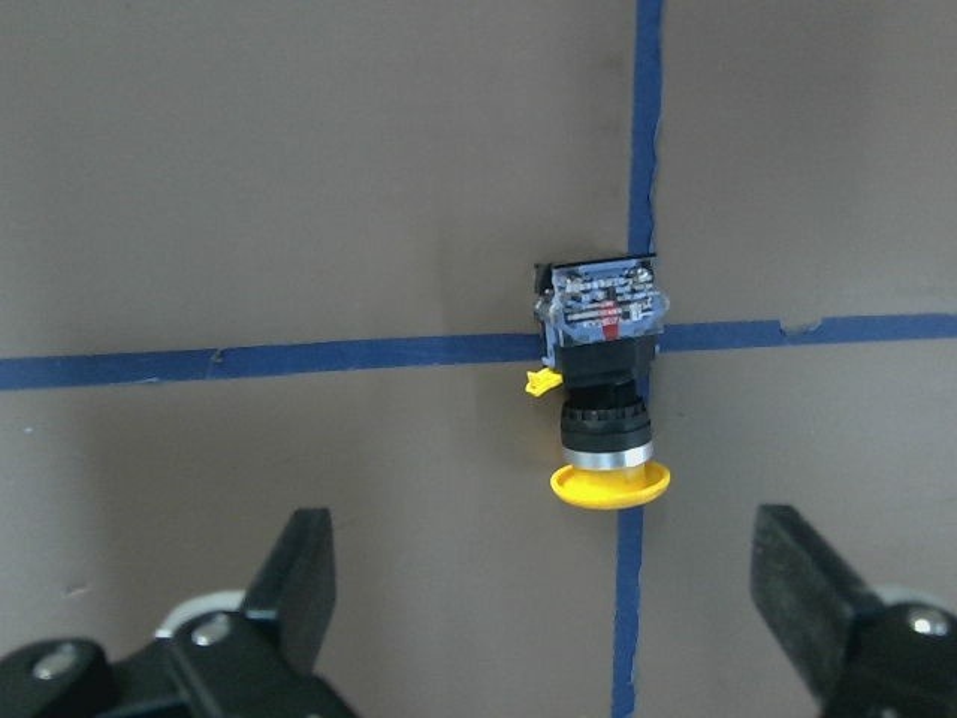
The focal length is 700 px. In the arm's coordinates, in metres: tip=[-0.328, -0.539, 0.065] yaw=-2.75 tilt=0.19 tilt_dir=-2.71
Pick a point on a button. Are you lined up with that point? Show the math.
Button: pixel (601, 383)
Spot straight below the gripper: (484, 423)
Gap right in the picture: about 0.033 m
Gap up in the picture: about 0.019 m
Picture right, in the arm's axes = (cos(yaw), sin(yaw)) = (cos(-2.75), sin(-2.75)) = (-0.924, -0.382)
Picture up, in the arm's axes = (-sin(yaw), cos(yaw)) = (0.382, -0.924)
Move = gap right * picture right + gap up * picture up = 0.033 * (-0.924, -0.382) + 0.019 * (0.382, -0.924) = (-0.023, -0.030) m
New position = tip + move = (-0.328, -0.539) + (-0.023, -0.030) = (-0.351, -0.569) m
Distance to move = sqrt((-0.023)^2 + (-0.030)^2) = 0.038 m
Lined up (within 0.02 m)? 0.038 >= 0.02, so no
